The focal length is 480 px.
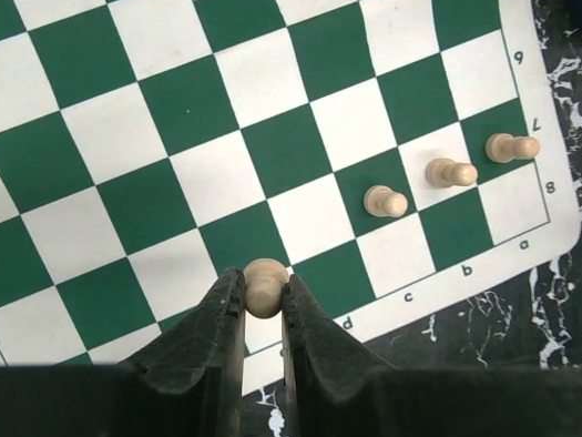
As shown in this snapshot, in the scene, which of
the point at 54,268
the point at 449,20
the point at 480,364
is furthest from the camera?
the point at 480,364

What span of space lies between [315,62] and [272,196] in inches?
2.71

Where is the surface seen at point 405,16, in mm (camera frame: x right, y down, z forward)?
(57, -101, 242)

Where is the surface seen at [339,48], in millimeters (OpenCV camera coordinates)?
(24, -83, 237)

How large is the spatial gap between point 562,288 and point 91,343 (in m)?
0.27

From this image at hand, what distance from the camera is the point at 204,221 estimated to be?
9.28 inches

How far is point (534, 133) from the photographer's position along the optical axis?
26.8cm

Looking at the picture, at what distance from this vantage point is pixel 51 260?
0.730 feet

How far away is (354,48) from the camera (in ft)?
0.78

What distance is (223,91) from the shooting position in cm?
22.8

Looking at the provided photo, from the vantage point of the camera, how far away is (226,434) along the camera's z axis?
0.266 feet

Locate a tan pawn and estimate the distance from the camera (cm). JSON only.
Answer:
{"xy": [265, 286], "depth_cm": 14.2}

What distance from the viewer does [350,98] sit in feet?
0.80

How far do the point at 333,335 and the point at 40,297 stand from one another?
184 millimetres

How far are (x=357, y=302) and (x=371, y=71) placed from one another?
12.0 centimetres

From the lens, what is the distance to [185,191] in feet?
0.76

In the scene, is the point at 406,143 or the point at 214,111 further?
the point at 406,143

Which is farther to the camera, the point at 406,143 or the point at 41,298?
the point at 406,143
